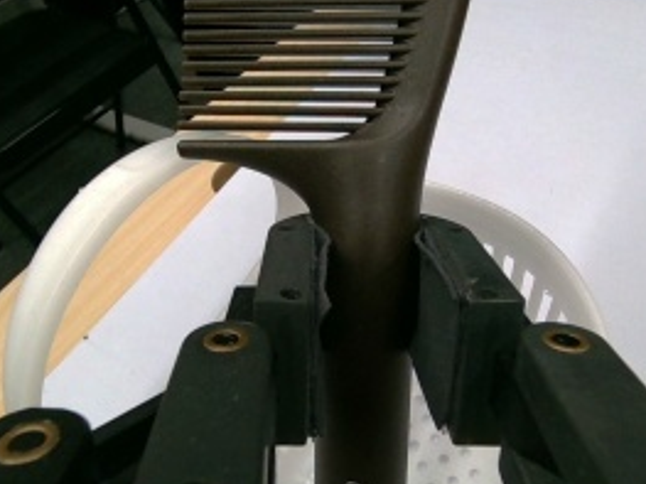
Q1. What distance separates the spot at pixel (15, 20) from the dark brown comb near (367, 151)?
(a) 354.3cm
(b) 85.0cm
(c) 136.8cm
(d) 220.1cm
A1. c

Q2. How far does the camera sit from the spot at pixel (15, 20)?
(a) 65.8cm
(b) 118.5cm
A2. b

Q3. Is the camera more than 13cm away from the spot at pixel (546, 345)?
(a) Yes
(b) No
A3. b

